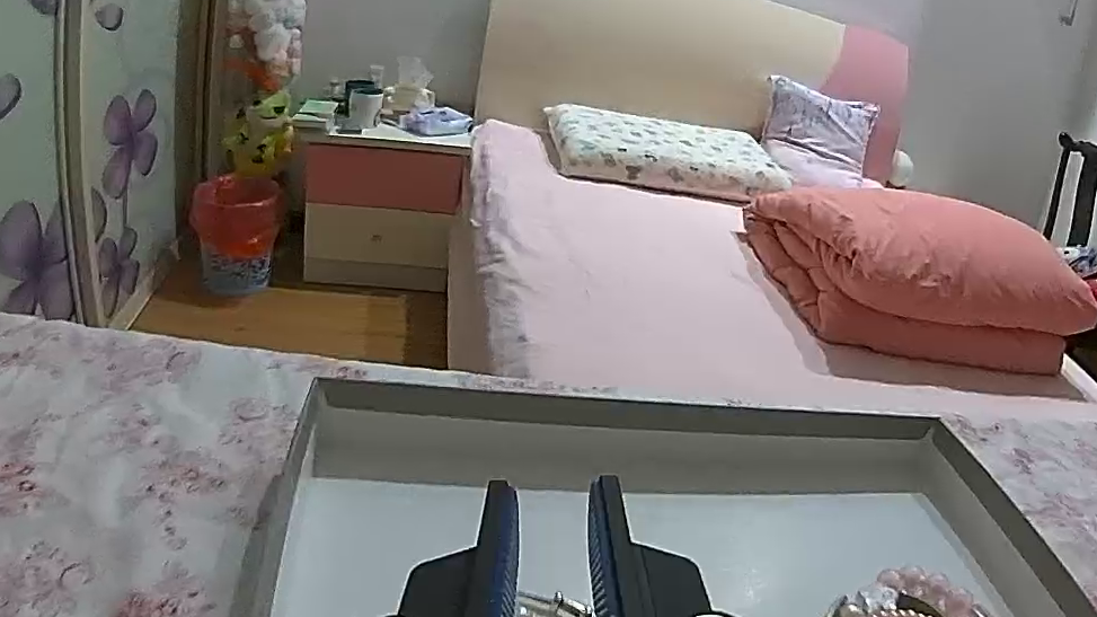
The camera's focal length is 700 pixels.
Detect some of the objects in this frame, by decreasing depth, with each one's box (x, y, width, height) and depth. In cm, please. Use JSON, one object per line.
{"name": "pink nightstand", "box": [298, 123, 173, 168], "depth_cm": 188.3}
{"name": "white patterned pillow", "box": [545, 104, 246, 98], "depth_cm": 176.5}
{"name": "red trash bin", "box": [191, 175, 94, 121], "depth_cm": 174.3}

